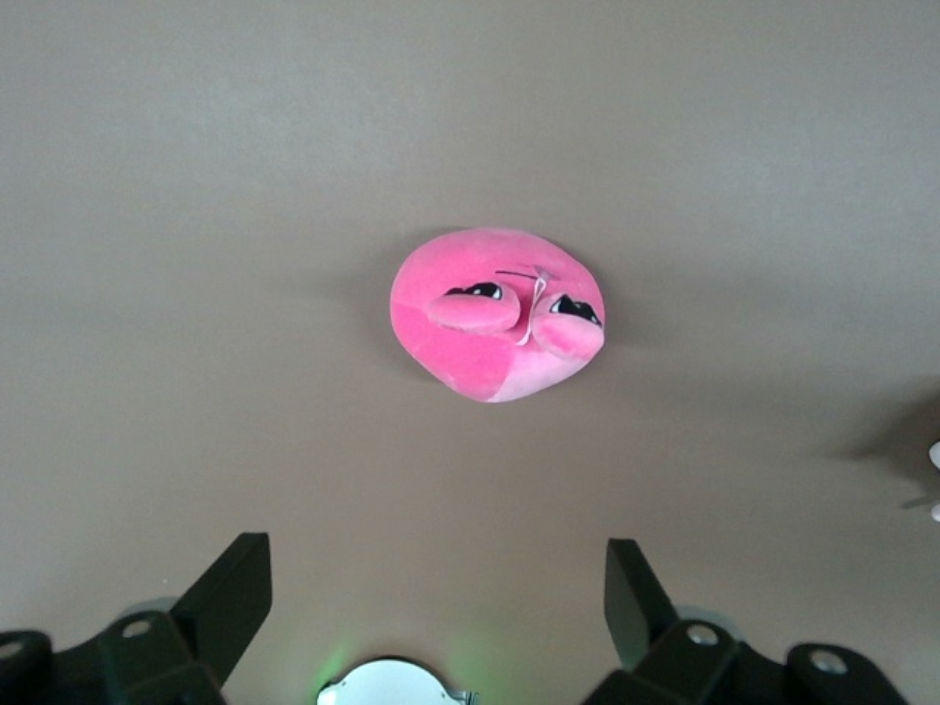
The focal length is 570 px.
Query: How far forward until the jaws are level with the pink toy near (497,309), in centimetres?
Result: Estimated 22.2 cm.
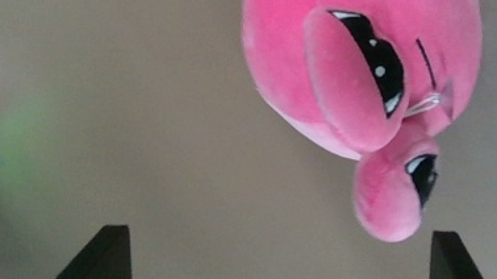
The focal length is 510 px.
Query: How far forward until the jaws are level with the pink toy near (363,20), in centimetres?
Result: Estimated 6.9 cm.
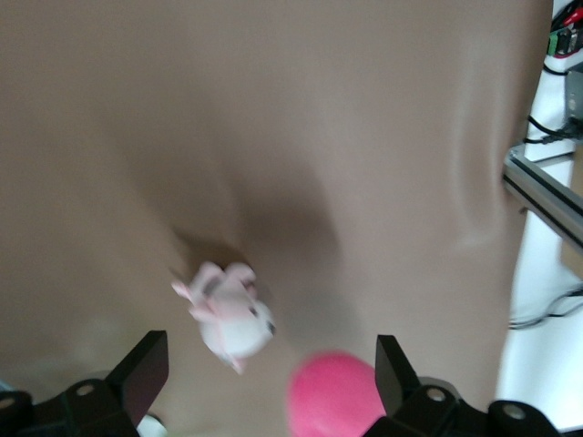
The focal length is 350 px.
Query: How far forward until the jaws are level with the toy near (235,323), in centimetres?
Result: Estimated 37.5 cm.
